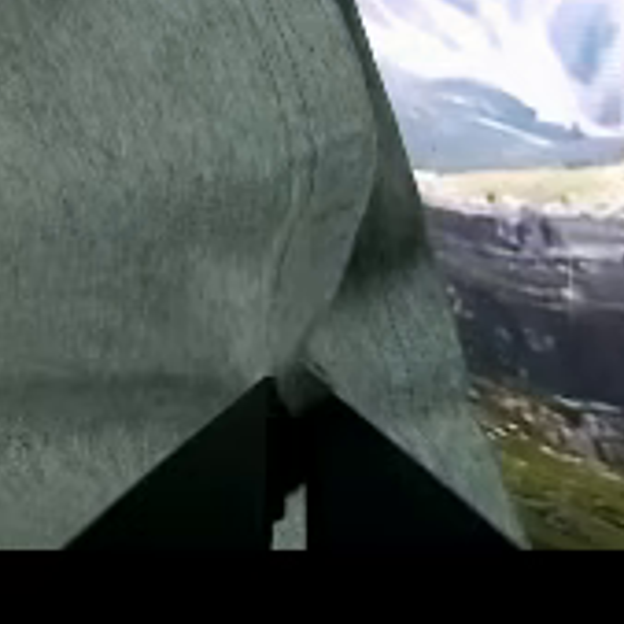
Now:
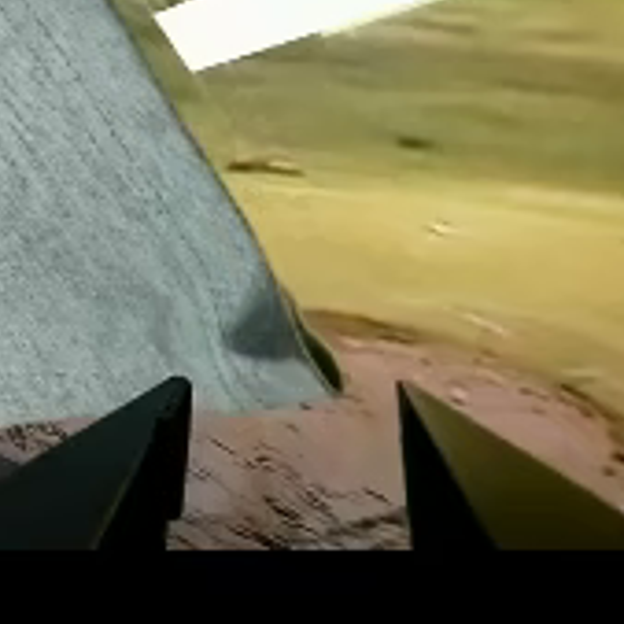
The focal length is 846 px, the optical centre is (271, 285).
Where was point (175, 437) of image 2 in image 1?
on the gripper
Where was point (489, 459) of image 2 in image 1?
on the gripper
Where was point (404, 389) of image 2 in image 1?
on the gripper
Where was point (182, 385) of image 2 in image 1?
on the gripper
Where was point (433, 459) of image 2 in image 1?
on the gripper
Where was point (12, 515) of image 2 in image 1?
on the gripper
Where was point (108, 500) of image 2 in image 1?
on the gripper
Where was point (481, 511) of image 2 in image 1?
on the gripper
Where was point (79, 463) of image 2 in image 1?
on the gripper
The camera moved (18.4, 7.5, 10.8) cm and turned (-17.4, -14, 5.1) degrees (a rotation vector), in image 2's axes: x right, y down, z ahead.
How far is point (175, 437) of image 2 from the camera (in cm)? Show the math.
Match in image 1: it moves with the camera, so can't triangulate
Estimated depth ≈ 18.3 cm
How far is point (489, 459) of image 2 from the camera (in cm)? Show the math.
Match in image 1: it moves with the camera, so can't triangulate
Estimated depth ≈ 14.9 cm
